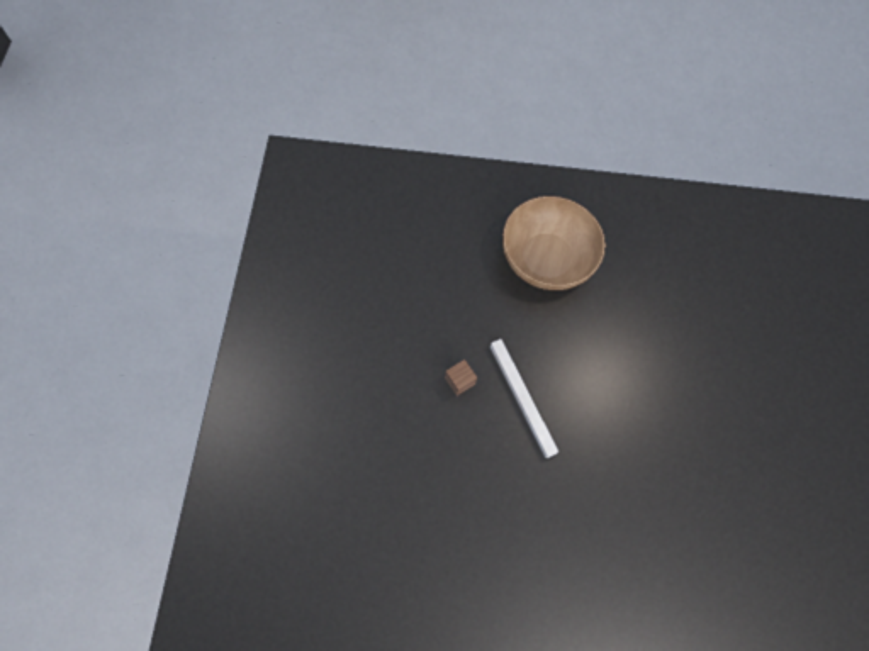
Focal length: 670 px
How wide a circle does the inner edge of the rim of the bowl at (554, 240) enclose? 140 mm
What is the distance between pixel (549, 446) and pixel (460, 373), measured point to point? 148 mm
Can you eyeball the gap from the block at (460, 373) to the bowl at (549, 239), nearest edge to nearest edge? 145 mm
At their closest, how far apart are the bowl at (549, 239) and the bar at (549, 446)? 90 mm
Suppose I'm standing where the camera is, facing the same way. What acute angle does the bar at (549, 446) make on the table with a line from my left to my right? 66 deg
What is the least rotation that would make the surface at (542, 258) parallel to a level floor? 0 deg
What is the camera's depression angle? 68 deg
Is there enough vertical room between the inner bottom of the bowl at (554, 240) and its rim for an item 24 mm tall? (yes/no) yes
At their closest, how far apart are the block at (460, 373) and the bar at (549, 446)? 43 mm
